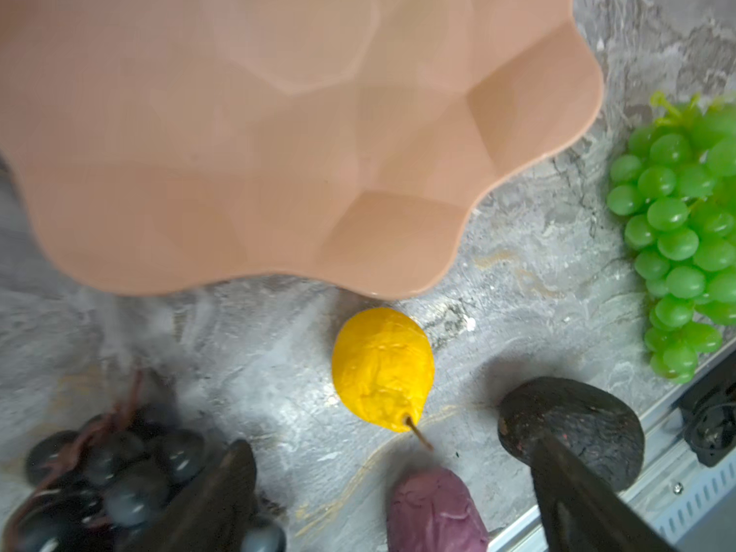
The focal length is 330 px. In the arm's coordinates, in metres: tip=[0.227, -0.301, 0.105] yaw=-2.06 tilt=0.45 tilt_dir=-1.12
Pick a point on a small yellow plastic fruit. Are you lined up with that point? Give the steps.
Small yellow plastic fruit: pixel (384, 363)
Spot straight below the gripper: (356, 378)
Gap right in the picture ≈ 0.012 m
Gap up in the picture ≈ 0.007 m
Picture right, in the arm's axes = (cos(yaw), sin(yaw)) = (cos(-2.06), sin(-2.06)) = (-0.470, -0.883)
Picture up, in the arm's axes = (-sin(yaw), cos(yaw)) = (0.883, -0.470)
Move = gap right × picture right + gap up × picture up = 0.012 × (-0.470, -0.883) + 0.007 × (0.883, -0.470) = (0.001, -0.014) m
Goal = tip + move = (0.227, -0.301) + (0.001, -0.014) = (0.228, -0.315) m
Length of the move = √(0.001² + (-0.014)²) = 0.014 m
Lined up (within 0.02 m)? 0.014 < 0.02, so yes
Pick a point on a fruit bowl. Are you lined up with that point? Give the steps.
Fruit bowl: pixel (231, 121)
Spot straight below the gripper: (356, 378)
Gap right in the picture ≈ -0.049 m
Gap up in the picture ≈ 0.104 m
Picture right, in the arm's axes = (cos(yaw), sin(yaw)) = (cos(-2.06), sin(-2.06)) = (-0.470, -0.883)
Picture up, in the arm's axes = (-sin(yaw), cos(yaw)) = (0.883, -0.470)
Move = gap right × picture right + gap up × picture up = -0.049 × (-0.470, -0.883) + 0.104 × (0.883, -0.470) = (0.115, -0.006) m
Goal = tip + move = (0.227, -0.301) + (0.115, -0.006) = (0.342, -0.307) m
Length of the move = √(0.115² + (-0.006)²) = 0.115 m
Lined up (within 0.02 m)? 0.115 ≥ 0.02, so no
